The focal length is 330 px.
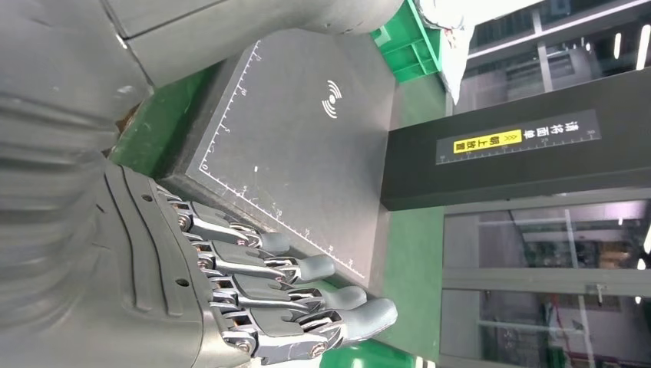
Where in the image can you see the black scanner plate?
(308,146)

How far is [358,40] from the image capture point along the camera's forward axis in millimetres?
472

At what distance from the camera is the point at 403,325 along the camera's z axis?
51.0 centimetres

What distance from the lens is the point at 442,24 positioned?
0.569 metres

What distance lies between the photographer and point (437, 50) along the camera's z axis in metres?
0.553
